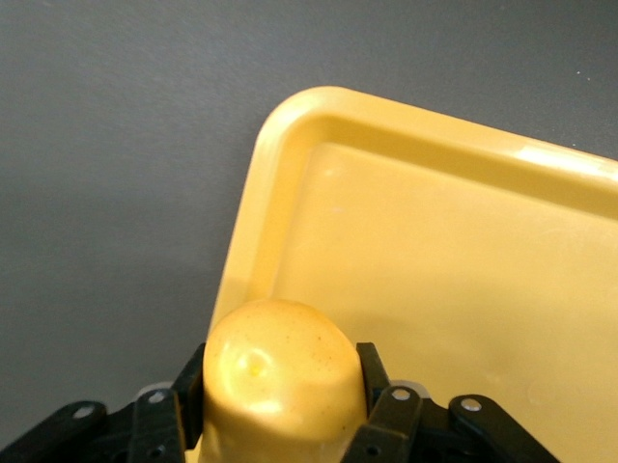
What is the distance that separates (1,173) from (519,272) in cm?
32.5

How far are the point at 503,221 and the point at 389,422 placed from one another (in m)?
0.156

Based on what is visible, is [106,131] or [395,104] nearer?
[395,104]

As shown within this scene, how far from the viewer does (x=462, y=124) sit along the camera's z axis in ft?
0.610

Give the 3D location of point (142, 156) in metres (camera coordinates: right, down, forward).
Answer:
(-0.104, -0.048, 0.228)

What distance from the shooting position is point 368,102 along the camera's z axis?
189 mm

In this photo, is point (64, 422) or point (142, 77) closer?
point (64, 422)

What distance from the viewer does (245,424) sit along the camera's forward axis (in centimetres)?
12.2

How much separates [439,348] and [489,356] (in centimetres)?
2.9

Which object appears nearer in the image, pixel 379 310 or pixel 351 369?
pixel 351 369

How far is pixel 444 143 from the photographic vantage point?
0.630 ft

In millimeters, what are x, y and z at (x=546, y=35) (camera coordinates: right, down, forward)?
(129, -110, 204)

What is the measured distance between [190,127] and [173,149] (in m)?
0.017

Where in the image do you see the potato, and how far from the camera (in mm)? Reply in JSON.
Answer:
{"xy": [278, 381], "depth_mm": 127}

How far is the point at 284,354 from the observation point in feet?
0.432

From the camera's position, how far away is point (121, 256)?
236mm

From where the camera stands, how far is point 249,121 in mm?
221

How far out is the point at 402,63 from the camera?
0.211 metres
